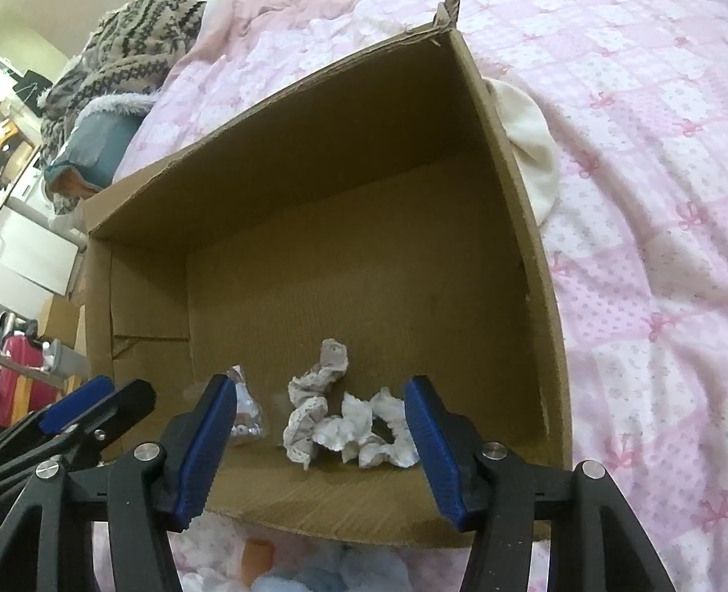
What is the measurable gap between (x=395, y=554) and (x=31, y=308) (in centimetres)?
267.8

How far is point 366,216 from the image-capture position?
230 mm

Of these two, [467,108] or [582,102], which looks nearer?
[467,108]

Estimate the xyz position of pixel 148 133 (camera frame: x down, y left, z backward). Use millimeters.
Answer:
(-287, 368, -487)

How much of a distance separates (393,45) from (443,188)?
0.106m

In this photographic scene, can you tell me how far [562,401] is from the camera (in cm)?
8.6

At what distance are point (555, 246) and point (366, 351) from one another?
0.145 metres

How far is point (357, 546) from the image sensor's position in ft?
0.513

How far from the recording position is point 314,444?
17.6cm

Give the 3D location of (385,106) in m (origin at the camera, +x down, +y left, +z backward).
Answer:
(-0.090, -0.013, -0.152)

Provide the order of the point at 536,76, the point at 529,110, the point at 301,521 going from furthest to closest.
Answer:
the point at 536,76 > the point at 529,110 > the point at 301,521

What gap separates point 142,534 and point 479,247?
200mm

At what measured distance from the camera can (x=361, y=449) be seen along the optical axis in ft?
0.594

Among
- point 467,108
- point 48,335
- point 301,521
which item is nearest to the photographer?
point 301,521

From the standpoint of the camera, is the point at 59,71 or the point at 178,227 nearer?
the point at 178,227

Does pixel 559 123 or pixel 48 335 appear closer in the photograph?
pixel 559 123

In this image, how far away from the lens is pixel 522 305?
7.24 inches

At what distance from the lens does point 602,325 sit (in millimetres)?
184

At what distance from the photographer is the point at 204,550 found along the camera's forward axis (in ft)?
0.704

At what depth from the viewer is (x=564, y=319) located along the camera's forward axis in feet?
0.628

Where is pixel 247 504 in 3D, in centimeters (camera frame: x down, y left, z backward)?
(10.3, 5.4, -14.6)

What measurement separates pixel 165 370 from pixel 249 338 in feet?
0.281

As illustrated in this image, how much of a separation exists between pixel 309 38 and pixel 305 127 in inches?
25.07
